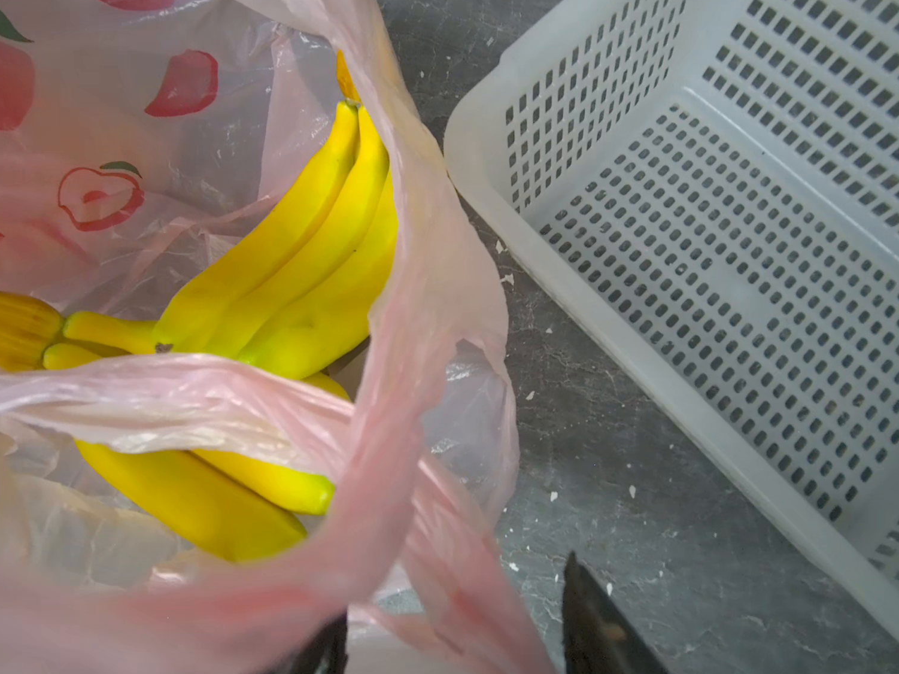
Prompt: If the hand keeps moving straight where it points, how far until the fingertips are level with the white perforated basket at 778,272? I need it in m. Format: JSON
Response: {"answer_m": 0.220}

Prompt: How much left-right adjustment before the fingers are lined up with the white perforated basket at 778,272? I need it in m. Format: JSON Use signs: + is right.
Response: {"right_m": 0.225}

